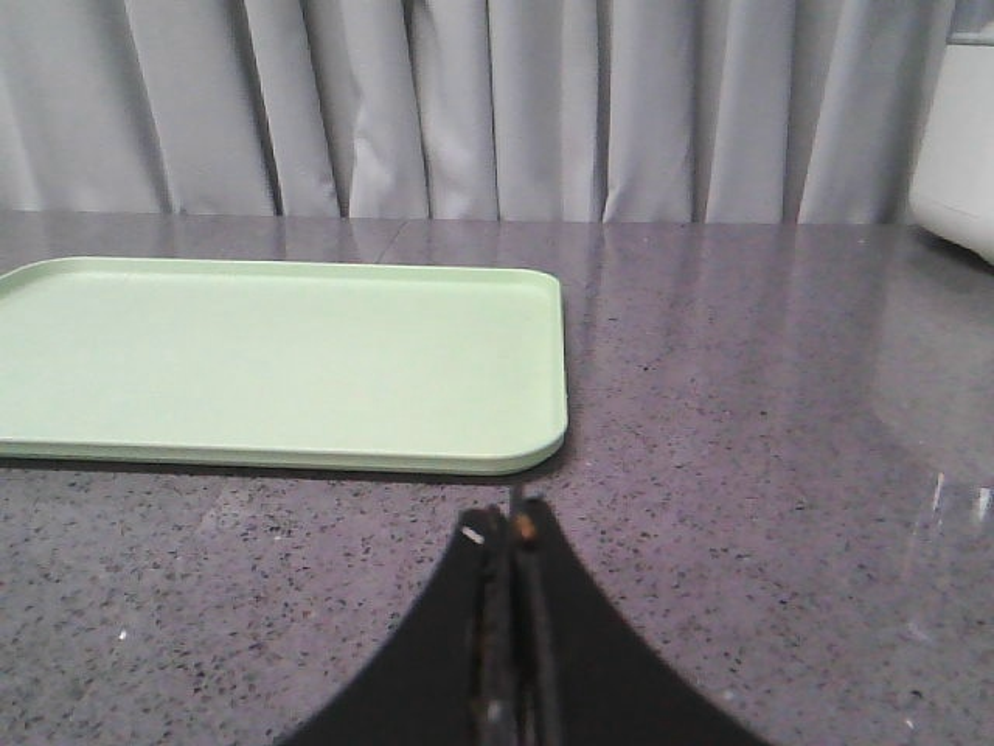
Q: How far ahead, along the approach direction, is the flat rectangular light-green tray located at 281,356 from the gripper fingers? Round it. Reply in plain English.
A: The gripper's remaining advance to be level with the flat rectangular light-green tray located at 281,356 is 29 cm.
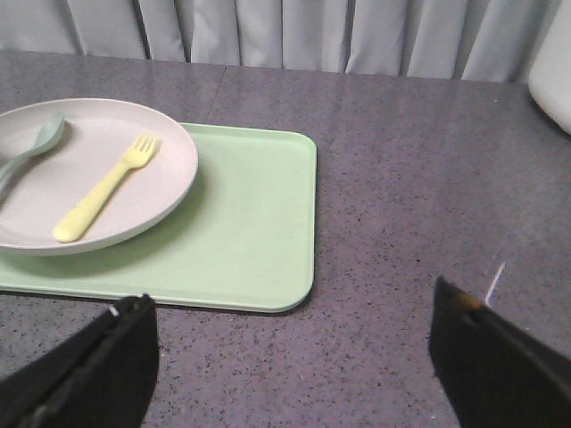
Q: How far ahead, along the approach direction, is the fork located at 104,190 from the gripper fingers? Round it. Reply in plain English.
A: The gripper's remaining advance to be level with the fork located at 104,190 is 32 cm.
